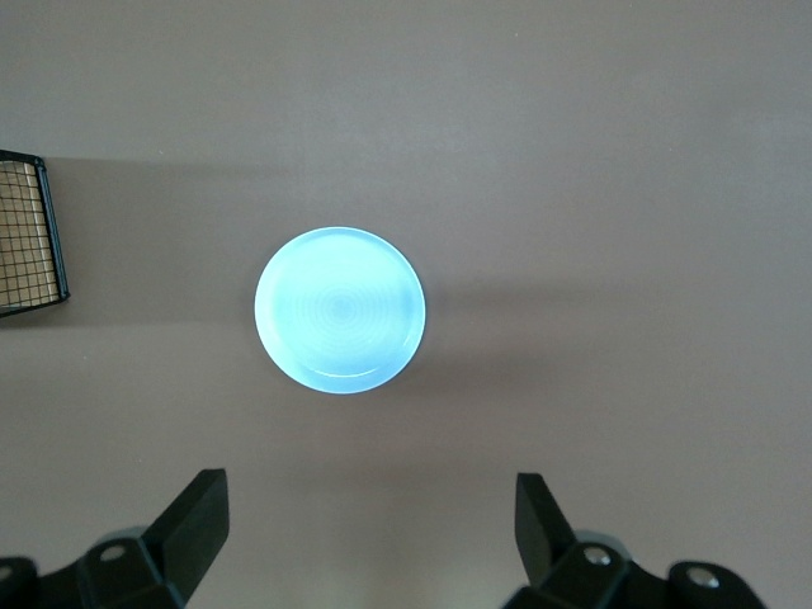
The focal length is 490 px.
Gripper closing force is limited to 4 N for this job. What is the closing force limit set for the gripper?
4 N
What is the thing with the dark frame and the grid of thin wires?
It looks like a wire mesh basket or tray, though only part of it is in view.
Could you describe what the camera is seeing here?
A pale blue, round, plate-like object sits on a plain grey-brown surface. Part of a dark-framed mesh object shows at the left edge, and two black gripper fingers reach in from the bottom.
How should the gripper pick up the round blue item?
Grip it gently by its rim and keep it level while lifting.
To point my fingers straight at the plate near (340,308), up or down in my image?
up
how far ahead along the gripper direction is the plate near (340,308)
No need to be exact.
about 39 cm
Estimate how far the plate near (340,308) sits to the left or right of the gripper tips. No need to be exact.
6 cm to the left
